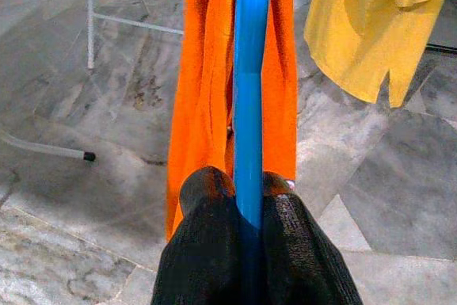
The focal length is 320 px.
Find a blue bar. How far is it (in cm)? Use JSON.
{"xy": [253, 1], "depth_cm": 8.4}
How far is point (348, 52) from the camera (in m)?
0.840
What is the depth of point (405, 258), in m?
0.765
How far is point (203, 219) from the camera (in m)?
0.068
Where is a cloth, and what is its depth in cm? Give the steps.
Pixel: (365, 35)
Opposite edges: (311, 4), (422, 51)
Size in pixels = sqrt((422 - 311)^2 + (51 - 4)^2) = 121 px
True size: about 31.0 cm
Distance from the camera = focal length * true size / size in pixels = 320 * 31.0 / 121 = 82.0 cm
